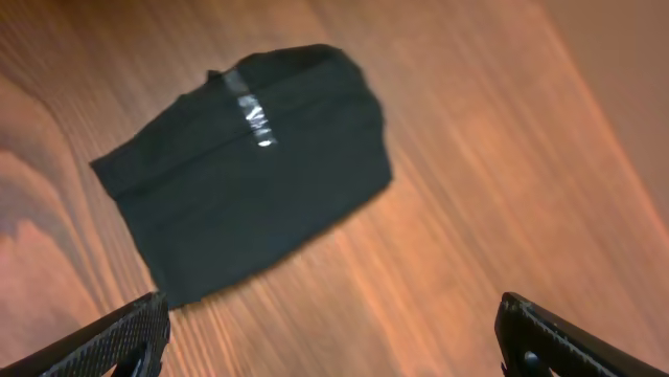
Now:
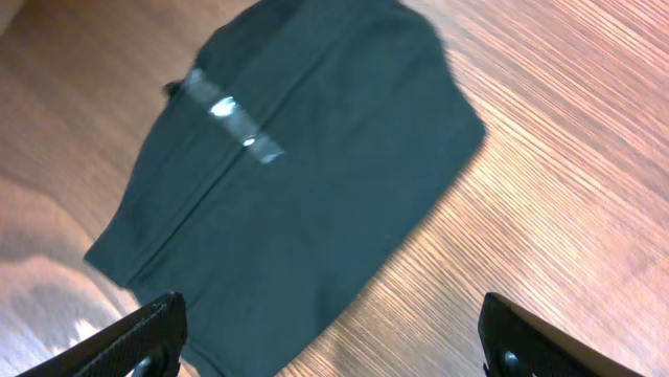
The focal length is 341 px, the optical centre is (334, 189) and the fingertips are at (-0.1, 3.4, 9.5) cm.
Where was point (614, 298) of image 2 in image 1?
[432, 301]
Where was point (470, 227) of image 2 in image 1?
[367, 236]
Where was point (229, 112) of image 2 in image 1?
[250, 105]
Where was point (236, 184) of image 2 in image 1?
[236, 152]
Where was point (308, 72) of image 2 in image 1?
[308, 104]
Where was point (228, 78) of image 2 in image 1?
[256, 85]
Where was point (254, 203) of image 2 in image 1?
[243, 169]
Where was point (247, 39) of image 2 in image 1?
[274, 68]
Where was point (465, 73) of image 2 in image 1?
[390, 142]
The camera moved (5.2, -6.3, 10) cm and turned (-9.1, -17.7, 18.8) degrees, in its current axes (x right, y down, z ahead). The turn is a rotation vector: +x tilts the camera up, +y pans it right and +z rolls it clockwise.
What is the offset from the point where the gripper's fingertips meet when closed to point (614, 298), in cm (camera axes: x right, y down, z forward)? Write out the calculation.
Match in image 1: (432, 301)
Lens distortion: small
Without the rotation = (432, 301) rotated by (9.1, 17.7, -18.8) degrees = (582, 197)
Shift in y = 197 - 298 = -101 px
Pixels from centre = 197 - 189 = 8 px
Depth = (focal length * move down - pixels from centre * move ahead) / shift = (341 * (-6.3) - 8 * 10) / (-101) = (-2148.3 - 80) / (-101) = -2228.3 / (-101) = 22.1 cm
Right of the camera: about 18.4 cm
Down from the camera: about 7.2 cm
From the fingertips = (right, down, depth) - fingertips = (18.4, 7.2, 22.1) - (-0.1, 3.4, 9.5) = (18.5, 3.8, 12.6) cm
Would the fingertips close on that exact spot? no
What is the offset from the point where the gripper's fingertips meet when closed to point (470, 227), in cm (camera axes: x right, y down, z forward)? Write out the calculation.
Match in image 1: (367, 236)
Lens distortion: small
Without the rotation = (367, 236) rotated by (9.1, 17.7, -18.8) degrees = (484, 151)
Shift in y = 151 - 227 = -76 px
Pixels from centre = 151 - 189 = -38 px
Depth = (focal length * move down - pixels from centre * move ahead) / shift = (341 * (-6.3) - (-38) * 10) / (-76) = (-2148.3 - (-380)) / (-76) = -1768.3 / (-76) = 23.3 cm
Right of the camera = (x - centre x) * depth / focal length = (470 - 334) * 23.3 / 341 = 9.3 cm
Down from the camera = (y - centre y) * depth / focal length = (227 - 189) * 23.3 / 341 = 2.6 cm
From the fingertips = (right, down, depth) - fingertips = (9.3, 2.6, 23.3) - (-0.1, 3.4, 9.5) = (9.4, -0.8, 13.8) cm
Would the fingertips close on that exact spot? no
